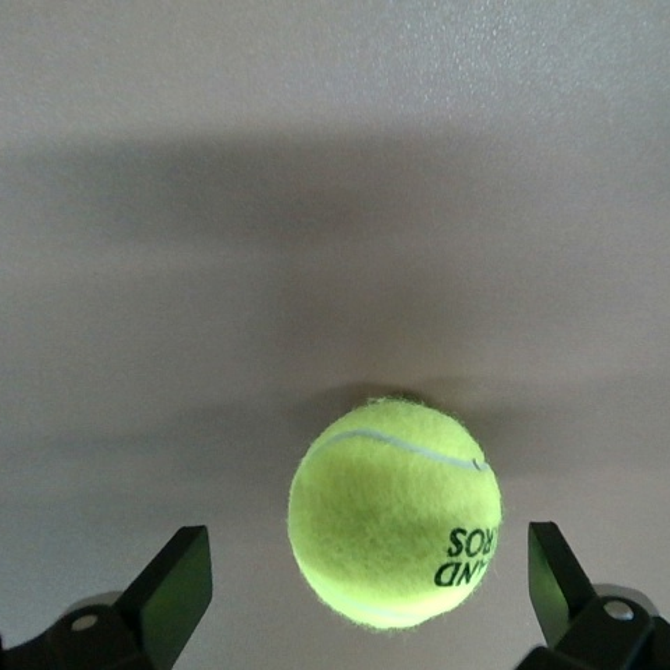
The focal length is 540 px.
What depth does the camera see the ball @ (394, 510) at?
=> 14.9 cm
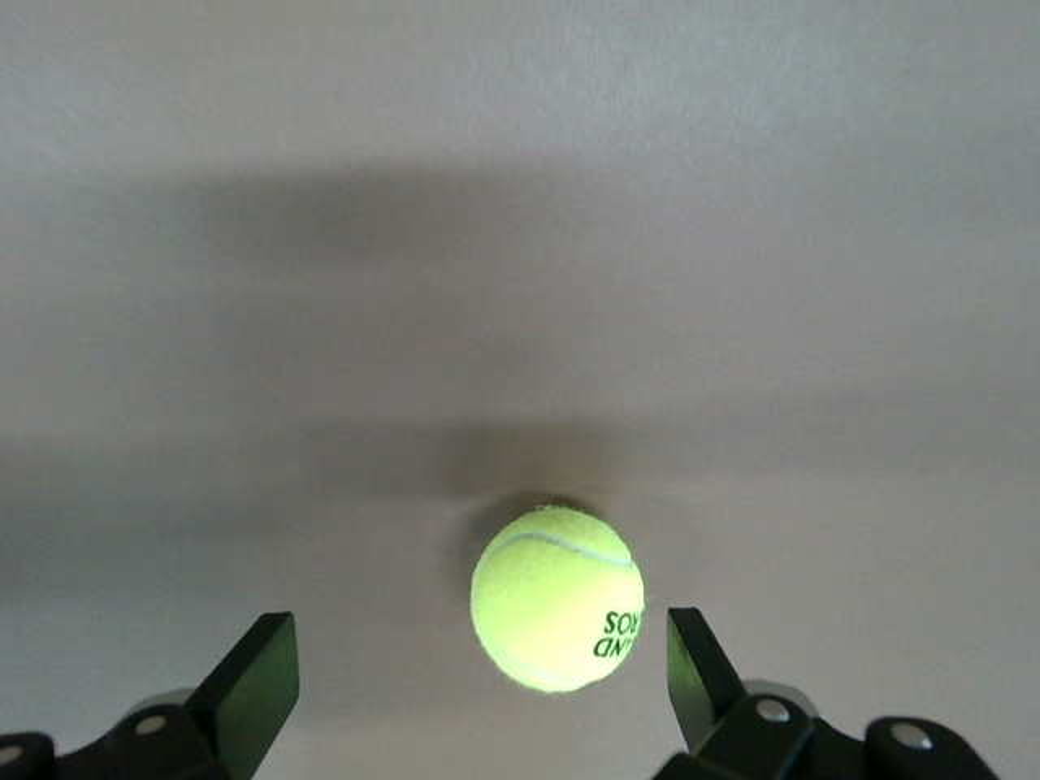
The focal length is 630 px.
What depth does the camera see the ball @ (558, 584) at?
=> 22.7 cm
